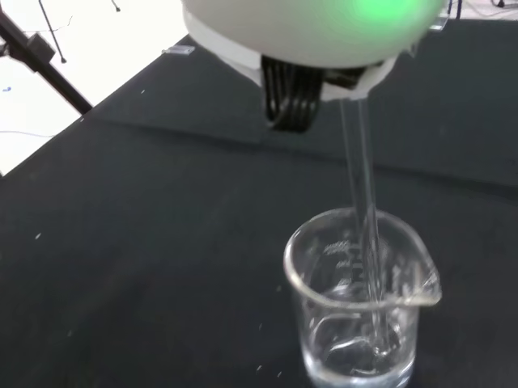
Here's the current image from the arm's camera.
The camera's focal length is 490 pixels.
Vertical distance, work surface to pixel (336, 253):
7.2cm
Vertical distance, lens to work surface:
28.0cm
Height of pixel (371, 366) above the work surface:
2.3cm
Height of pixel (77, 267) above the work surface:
0.0cm
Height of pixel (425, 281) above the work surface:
8.8cm
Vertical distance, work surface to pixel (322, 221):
9.7cm
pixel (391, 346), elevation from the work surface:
2.6cm
